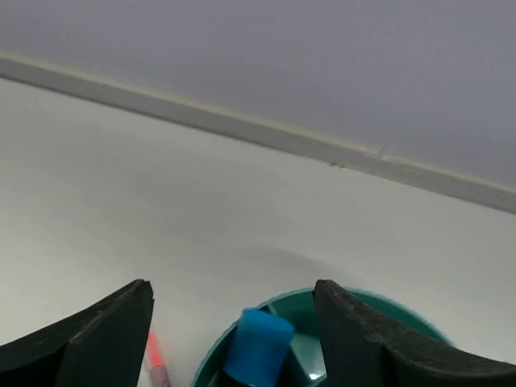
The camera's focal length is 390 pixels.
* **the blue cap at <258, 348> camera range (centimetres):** 17.3
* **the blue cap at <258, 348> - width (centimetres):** 2.4
